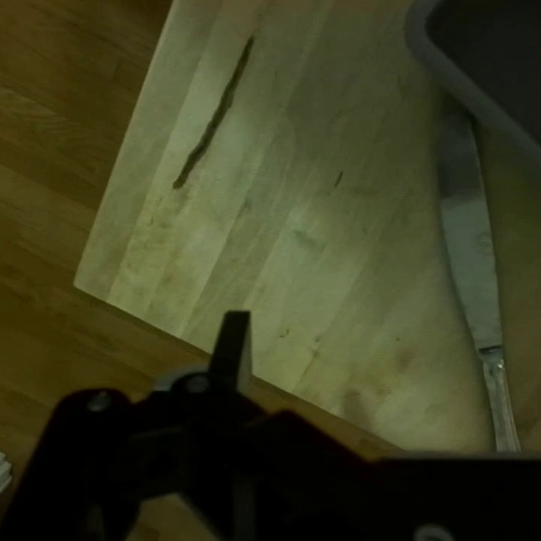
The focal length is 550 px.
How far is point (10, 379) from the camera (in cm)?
145.2
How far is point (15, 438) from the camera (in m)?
1.513
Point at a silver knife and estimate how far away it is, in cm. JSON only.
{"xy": [466, 228], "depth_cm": 26.7}
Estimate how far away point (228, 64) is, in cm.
26.0
